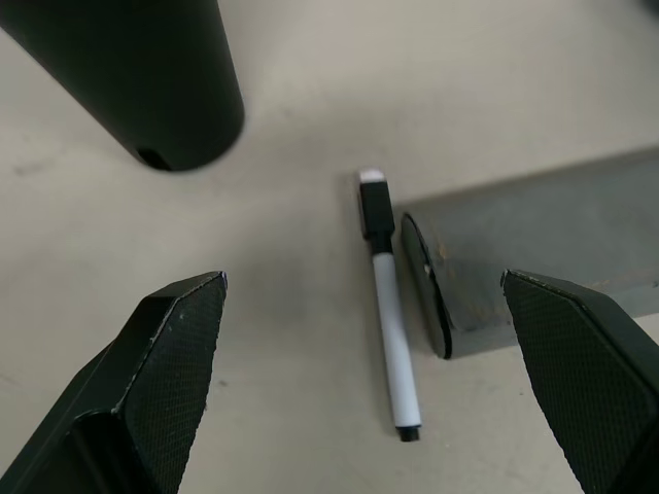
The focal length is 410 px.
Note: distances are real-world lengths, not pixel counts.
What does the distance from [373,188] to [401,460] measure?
0.109 meters

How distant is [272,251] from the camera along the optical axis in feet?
0.592

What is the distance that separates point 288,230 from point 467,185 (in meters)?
0.086

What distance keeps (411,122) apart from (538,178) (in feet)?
0.217

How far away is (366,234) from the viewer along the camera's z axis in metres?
0.175

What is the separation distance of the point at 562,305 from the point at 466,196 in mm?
119

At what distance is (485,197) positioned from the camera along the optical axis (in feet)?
0.516

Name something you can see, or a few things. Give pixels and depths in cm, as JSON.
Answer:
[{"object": "black-capped marker", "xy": [386, 301], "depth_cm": 16.1}]

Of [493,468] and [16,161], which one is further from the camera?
[16,161]

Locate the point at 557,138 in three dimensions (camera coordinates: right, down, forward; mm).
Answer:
(112, -54, 198)

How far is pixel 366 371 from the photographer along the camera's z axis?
0.160 m

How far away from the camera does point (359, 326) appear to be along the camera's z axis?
167 millimetres

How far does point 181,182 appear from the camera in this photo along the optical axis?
19.7 centimetres

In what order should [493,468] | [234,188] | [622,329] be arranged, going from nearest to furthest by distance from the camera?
[622,329], [493,468], [234,188]

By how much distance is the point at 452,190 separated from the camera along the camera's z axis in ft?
0.621

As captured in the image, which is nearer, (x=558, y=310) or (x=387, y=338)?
(x=558, y=310)

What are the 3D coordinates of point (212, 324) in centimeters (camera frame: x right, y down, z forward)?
(-2.7, 1.8, 9.4)

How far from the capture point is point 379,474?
147mm
